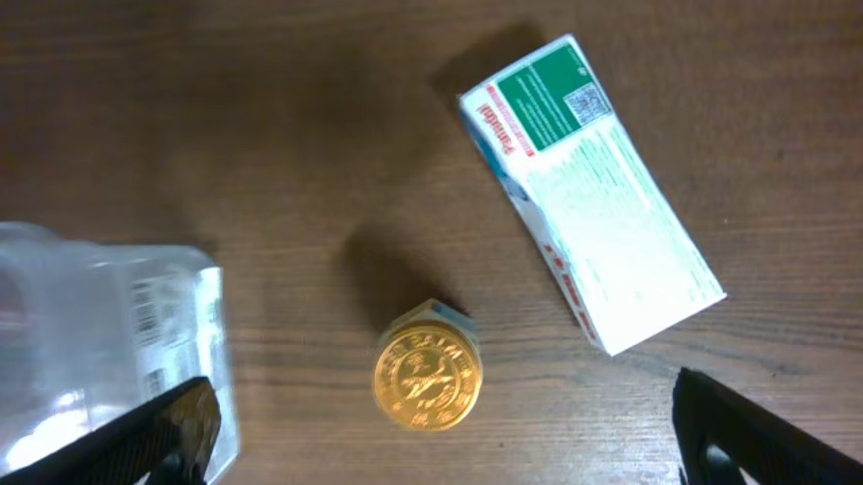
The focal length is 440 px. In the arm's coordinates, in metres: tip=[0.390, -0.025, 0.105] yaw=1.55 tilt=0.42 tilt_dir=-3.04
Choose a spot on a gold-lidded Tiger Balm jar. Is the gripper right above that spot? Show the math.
Gold-lidded Tiger Balm jar: pixel (429, 365)
Spot straight below the gripper: (437, 337)
Offset right in the picture ≈ -0.003 m
Offset up in the picture ≈ -0.011 m
Picture right, in the arm's axes = (cos(yaw), sin(yaw)) = (cos(1.55), sin(1.55)) = (0.021, 1.000)
Picture up, in the arm's axes = (-sin(yaw), cos(yaw)) = (-1.000, 0.021)
Move = offset right * picture right + offset up * picture up = -0.003 * (0.021, 1.000) + (-0.011) * (-1.000, 0.021) = (0.011, -0.003) m
Target = tip + move = (0.390, -0.025) + (0.011, -0.003) = (0.401, -0.028) m
Distance to move = sqrt(0.011^2 + (-0.003)^2) = 0.011 m
Lined up (within 0.02 m)? 0.011 < 0.02, so yes
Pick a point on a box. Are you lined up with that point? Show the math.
Box: pixel (637, 280)
Spot straight below the gripper: (437, 337)
Offset right in the picture ≈ 0.077 m
Offset up in the picture ≈ 0.020 m
Picture right, in the arm's axes = (cos(yaw), sin(yaw)) = (cos(1.55), sin(1.55)) = (0.021, 1.000)
Picture up, in the arm's axes = (-sin(yaw), cos(yaw)) = (-1.000, 0.021)
Move = offset right * picture right + offset up * picture up = 0.077 * (0.021, 1.000) + 0.020 * (-1.000, 0.021) = (-0.018, 0.077) m
Target = tip + move = (0.390, -0.025) + (-0.018, 0.077) = (0.372, 0.052) m
Distance to move = sqrt((-0.018)^2 + 0.077^2) = 0.079 m
Lined up (within 0.02 m)? 0.079 >= 0.02, so no
